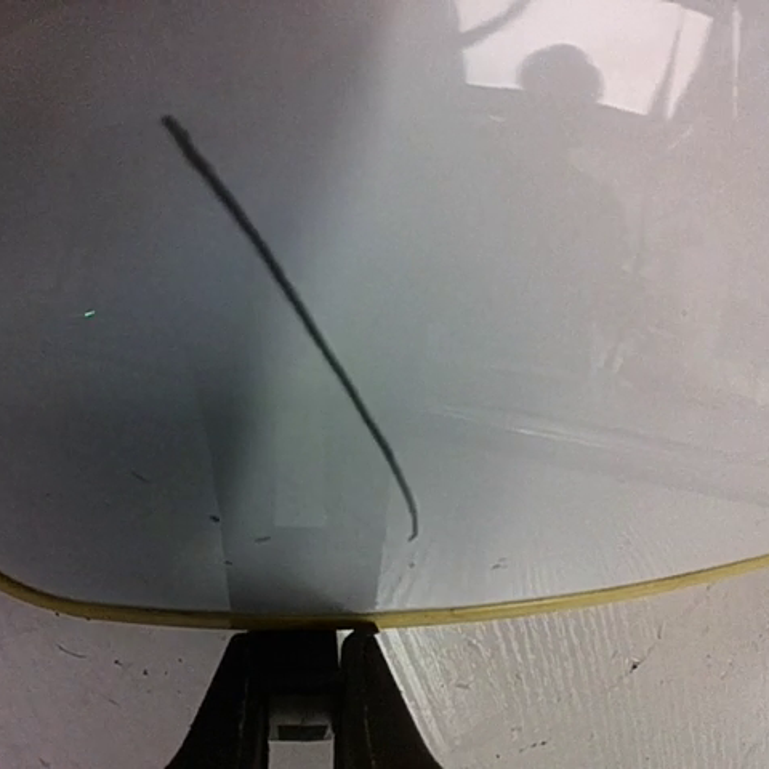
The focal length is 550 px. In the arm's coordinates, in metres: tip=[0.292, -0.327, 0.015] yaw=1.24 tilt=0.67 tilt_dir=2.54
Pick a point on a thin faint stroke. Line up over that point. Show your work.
Thin faint stroke: pixel (178, 132)
Going straight down, the gripper lands at: (309, 650)
Offset right in the picture ≈ -0.030 m
Offset up in the picture ≈ 0.115 m
Picture right, in the arm's axes = (cos(yaw), sin(yaw)) = (cos(1.24), sin(1.24)) = (0.325, 0.946)
Picture up, in the arm's axes = (-sin(yaw), cos(yaw)) = (-0.946, 0.325)
Move = offset right × picture right + offset up × picture up = -0.030 × (0.325, 0.946) + 0.115 × (-0.946, 0.325) = (-0.119, 0.009) m
Target = tip + move = (0.292, -0.327) + (-0.119, 0.009) = (0.173, -0.318) m
Length of the move = √((-0.119)² + 0.009²) = 0.119 m
Lined up to begin with (within 0.02 m)? 0.119 ≥ 0.02, so no
